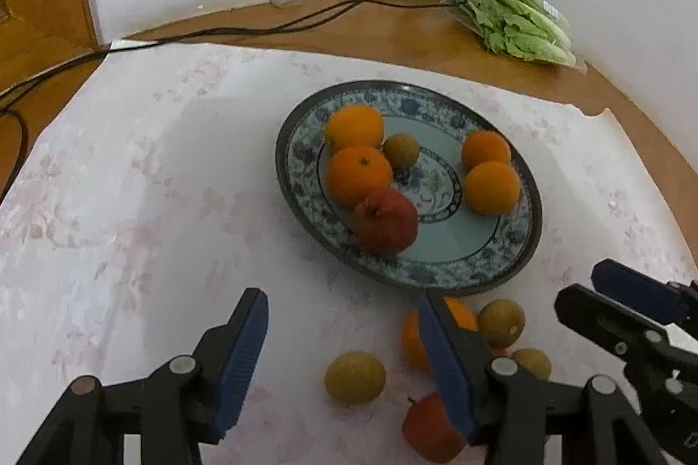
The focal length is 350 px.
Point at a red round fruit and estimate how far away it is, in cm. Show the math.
Pixel: (385, 225)
Edges: (363, 199), (408, 247)
Size in pixels = √((408 - 363)² + (247 - 199)²) = 66 px
Real size ≈ 3.2 cm
Distance = focal length × real size / size in pixels = 350 × 3.2 / 66 = 17.0 cm
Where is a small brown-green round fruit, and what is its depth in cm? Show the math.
Pixel: (401, 151)
Edges: (401, 132), (401, 169)
Size in pixels = 169 - 132 = 37 px
Real size ≈ 2.3 cm
Distance = focal length × real size / size in pixels = 350 × 2.3 / 37 = 21.8 cm
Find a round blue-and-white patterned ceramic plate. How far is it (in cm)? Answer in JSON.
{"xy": [522, 251], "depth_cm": 18.7}
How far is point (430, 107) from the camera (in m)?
0.265
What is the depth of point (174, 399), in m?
0.062
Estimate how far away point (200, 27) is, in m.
0.332
